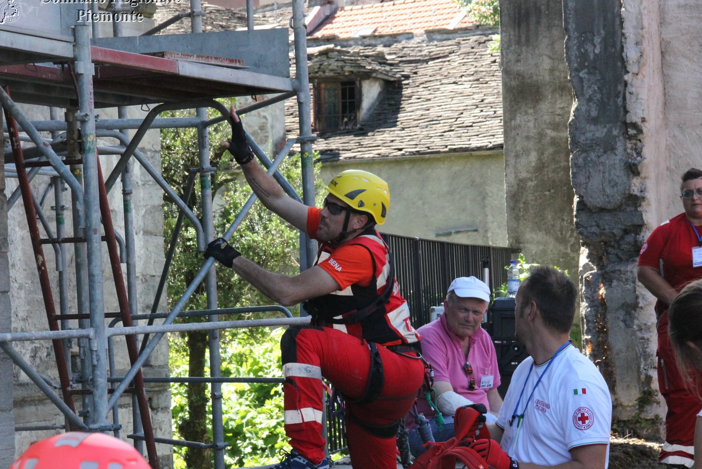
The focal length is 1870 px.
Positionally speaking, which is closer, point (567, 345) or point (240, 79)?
point (567, 345)

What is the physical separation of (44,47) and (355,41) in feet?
132

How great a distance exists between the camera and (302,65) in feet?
35.0

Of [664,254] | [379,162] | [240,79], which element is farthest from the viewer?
[379,162]

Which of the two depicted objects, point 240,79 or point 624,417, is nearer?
point 240,79

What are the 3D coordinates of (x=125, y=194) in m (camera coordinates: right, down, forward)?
(-1.70, -0.30, 14.11)

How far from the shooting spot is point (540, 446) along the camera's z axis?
22.3 feet

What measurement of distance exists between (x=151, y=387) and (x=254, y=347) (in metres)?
14.4

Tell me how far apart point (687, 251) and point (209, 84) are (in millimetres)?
3874

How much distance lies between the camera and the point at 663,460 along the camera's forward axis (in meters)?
12.3

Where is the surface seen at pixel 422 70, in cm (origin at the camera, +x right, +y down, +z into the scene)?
(168, -386, 4418)

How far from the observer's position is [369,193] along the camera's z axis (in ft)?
29.4

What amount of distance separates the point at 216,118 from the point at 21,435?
312 cm

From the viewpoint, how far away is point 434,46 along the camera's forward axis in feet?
151

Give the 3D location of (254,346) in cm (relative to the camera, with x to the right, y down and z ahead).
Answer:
(-162, 189, 3156)

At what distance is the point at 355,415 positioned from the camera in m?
9.09

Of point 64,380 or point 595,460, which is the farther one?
point 64,380

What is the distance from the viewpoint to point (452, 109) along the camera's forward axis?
41016 mm

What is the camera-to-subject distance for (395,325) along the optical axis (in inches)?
349

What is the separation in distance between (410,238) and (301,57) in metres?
9.13

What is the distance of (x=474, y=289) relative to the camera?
11.2 metres

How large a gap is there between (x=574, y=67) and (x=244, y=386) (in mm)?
14089

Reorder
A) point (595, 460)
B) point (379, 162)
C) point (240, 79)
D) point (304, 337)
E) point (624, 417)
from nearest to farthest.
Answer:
point (595, 460), point (304, 337), point (240, 79), point (624, 417), point (379, 162)
